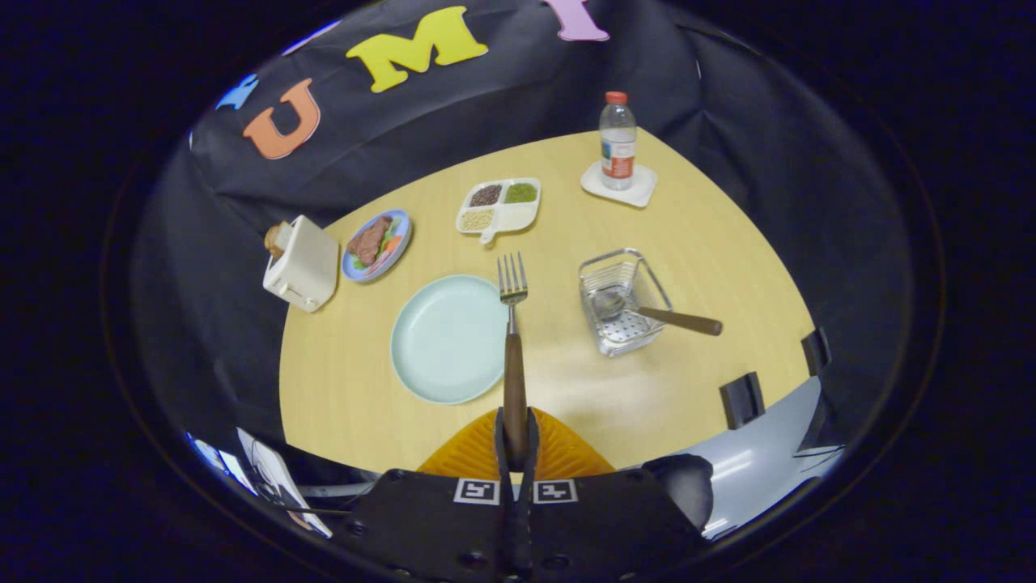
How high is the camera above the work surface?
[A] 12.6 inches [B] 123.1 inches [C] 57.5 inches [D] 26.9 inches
A

